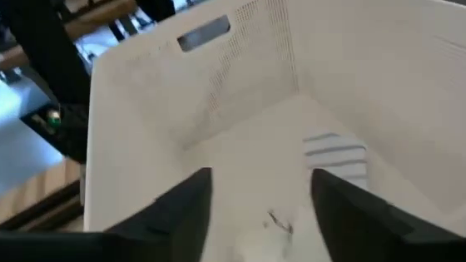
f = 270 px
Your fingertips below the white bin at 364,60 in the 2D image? yes
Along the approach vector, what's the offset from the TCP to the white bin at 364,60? approximately 22.3 centimeters
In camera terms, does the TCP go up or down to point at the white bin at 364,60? up
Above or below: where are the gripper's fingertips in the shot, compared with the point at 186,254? above
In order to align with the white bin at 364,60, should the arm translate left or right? right
